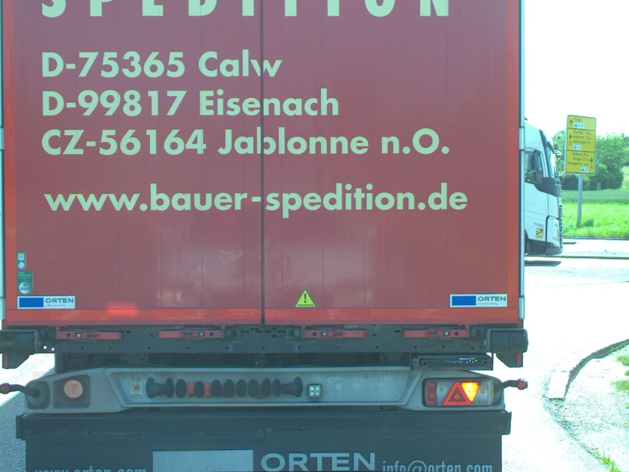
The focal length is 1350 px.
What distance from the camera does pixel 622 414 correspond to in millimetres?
10474

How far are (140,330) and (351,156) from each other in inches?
52.8

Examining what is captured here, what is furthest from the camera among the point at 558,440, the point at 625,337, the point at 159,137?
the point at 625,337

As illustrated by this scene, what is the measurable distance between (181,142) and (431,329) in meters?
1.51

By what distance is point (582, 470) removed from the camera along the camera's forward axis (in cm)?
808

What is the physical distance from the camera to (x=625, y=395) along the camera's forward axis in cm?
1138

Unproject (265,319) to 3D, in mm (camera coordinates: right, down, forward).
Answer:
(-232, 398, 6455)

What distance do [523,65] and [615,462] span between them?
3.05m

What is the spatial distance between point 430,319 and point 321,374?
2.30 m

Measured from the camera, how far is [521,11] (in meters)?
6.45

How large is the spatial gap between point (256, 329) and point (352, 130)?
105 centimetres

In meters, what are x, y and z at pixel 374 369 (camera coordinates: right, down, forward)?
(0.39, 0.85, 8.68)

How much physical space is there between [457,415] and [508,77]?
1.68 meters

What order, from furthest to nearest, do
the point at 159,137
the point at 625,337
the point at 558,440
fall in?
the point at 625,337 → the point at 558,440 → the point at 159,137

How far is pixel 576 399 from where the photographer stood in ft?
35.5

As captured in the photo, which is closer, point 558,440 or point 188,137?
point 188,137

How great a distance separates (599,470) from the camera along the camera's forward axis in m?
7.90

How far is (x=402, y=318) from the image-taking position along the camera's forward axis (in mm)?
6488

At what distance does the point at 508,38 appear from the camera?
6478 millimetres

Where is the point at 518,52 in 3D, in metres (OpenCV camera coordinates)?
(0.98, -0.87, 6.45)

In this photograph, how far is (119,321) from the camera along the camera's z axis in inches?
253

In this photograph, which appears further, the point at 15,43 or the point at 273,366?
the point at 273,366
